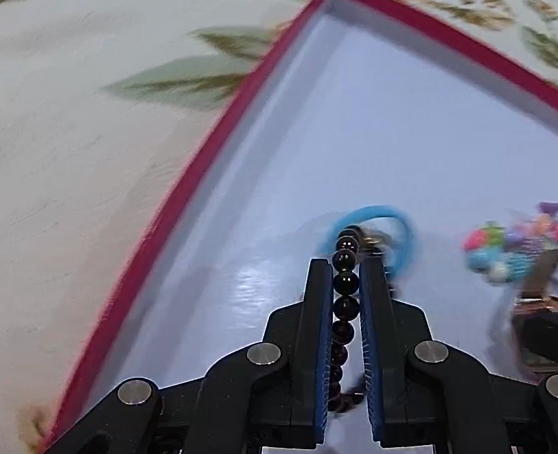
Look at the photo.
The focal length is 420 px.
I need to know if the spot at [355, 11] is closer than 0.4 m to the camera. yes
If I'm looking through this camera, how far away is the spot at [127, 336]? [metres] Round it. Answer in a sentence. The spot at [127, 336] appears at a camera distance of 0.14 m.
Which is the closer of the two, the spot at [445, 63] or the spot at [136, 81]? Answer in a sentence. Of the spot at [445, 63] and the spot at [136, 81], the one in front from the camera's view is the spot at [136, 81].
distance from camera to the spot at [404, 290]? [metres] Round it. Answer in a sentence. Measured from the camera, the spot at [404, 290] is 0.17 m away.
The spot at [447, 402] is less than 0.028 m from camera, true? no
